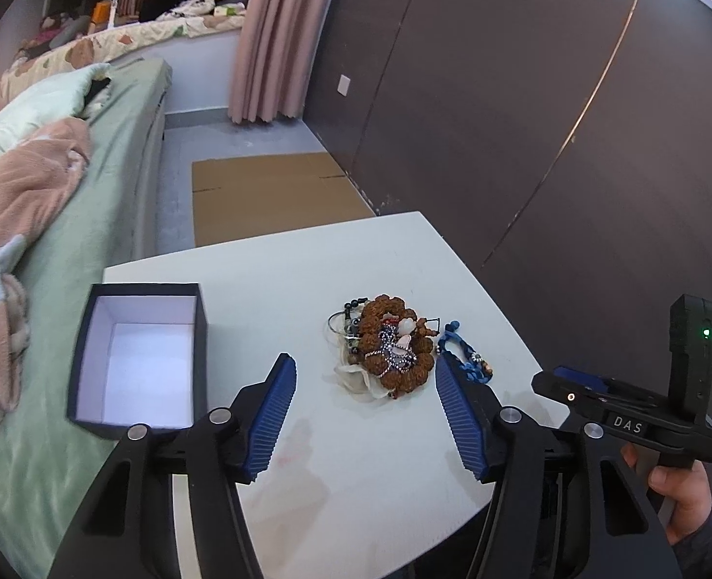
How much farther than the spot at pixel (x=175, y=324) is the dark wardrobe wall located at (x=558, y=117) from the camera? Answer in a sentence.
Answer: The depth gap between the spot at pixel (x=175, y=324) and the farther dark wardrobe wall located at (x=558, y=117) is 234 mm.
How far away does the white table located at (x=364, y=458) sit from the point where this was shot? Answer in a sentence.
Answer: The white table located at (x=364, y=458) sits 221 mm from the camera.
Compute the depth of the spot at pixel (x=342, y=26) in camera coordinates. Answer in a sentence.
Answer: The z-distance from the camera to the spot at pixel (x=342, y=26) is 1042 mm.
Length of the straight line joining the dark wardrobe wall located at (x=558, y=117) and the white table located at (x=364, y=458)? Answer in a sentence.
Answer: The estimated distance from the white table located at (x=364, y=458) to the dark wardrobe wall located at (x=558, y=117) is 740 mm.
Depth to the open dark box located at (x=140, y=354), please. Answer in a sentence.
Answer: The open dark box located at (x=140, y=354) lies at roughly 214 mm from the camera.
camera to the spot at pixel (x=507, y=45) distance pls
Answer in a sentence.
Answer: The spot at pixel (x=507, y=45) is at a depth of 502 mm.
what is distance of the spot at pixel (x=579, y=282) to the camera
Answer in a sentence.
Answer: The camera sees the spot at pixel (x=579, y=282) at a depth of 540 mm.
What's the depth of the spot at pixel (x=146, y=247) in this frame? Answer in a sentence.
Answer: From where the picture was taken, the spot at pixel (x=146, y=247) is about 550 mm away.
